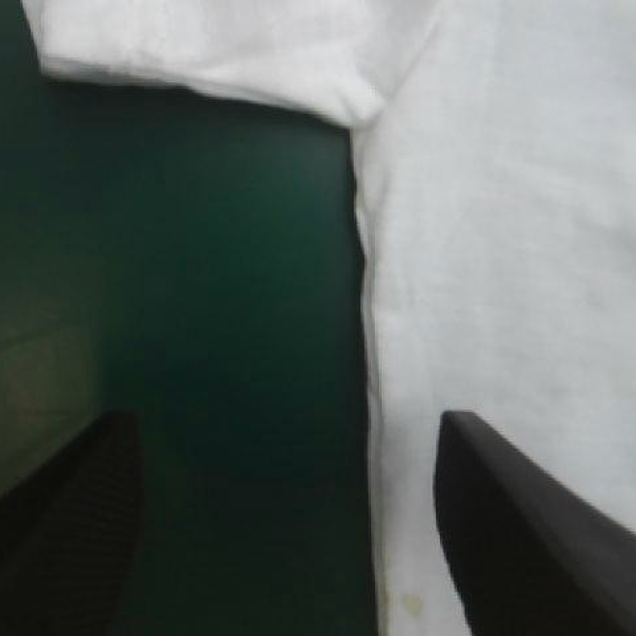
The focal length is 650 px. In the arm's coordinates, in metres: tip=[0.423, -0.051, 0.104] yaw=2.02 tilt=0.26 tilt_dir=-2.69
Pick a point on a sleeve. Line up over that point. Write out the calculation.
Sleeve: at (329, 58)
Where the gripper would land: (294, 423)
Offset right in the image ≈ 0.008 m
Offset up in the image ≈ 0.075 m
Image right, in the arm's axes = (cos(yaw), sin(yaw)) = (cos(2.02), sin(2.02)) = (-0.434, 0.901)
Image up, in the arm's axes = (-sin(yaw), cos(yaw)) = (-0.901, -0.434)
Move = offset right × image right + offset up × image up = 0.008 × (-0.434, 0.901) + 0.075 × (-0.901, -0.434) = (-0.071, -0.025) m
New position = tip + move = (0.423, -0.051) + (-0.071, -0.025) = (0.352, -0.076) m
Length of the move = √((-0.071)² + (-0.025)²) = 0.075 m
Lined up before the move (within 0.02 m)? 0.075 ≥ 0.02, so no
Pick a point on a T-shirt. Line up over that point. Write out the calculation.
T-shirt: at (535, 135)
Where the gripper would land: (294, 423)
Offset right in the image ≈ 0.051 m
Offset up in the image ≈ 0.059 m
Image right, in the arm's axes = (cos(yaw), sin(yaw)) = (cos(2.02), sin(2.02)) = (-0.434, 0.901)
Image up, in the arm's axes = (-sin(yaw), cos(yaw)) = (-0.901, -0.434)
Move = offset right × image right + offset up × image up = 0.051 × (-0.434, 0.901) + 0.059 × (-0.901, -0.434) = (-0.075, 0.020) m
New position = tip + move = (0.423, -0.051) + (-0.075, 0.020) = (0.348, -0.031) m
Length of the move = √((-0.075)² + 0.020²) = 0.078 m
Lined up before the move (within 0.02 m)? 0.078 ≥ 0.02, so no
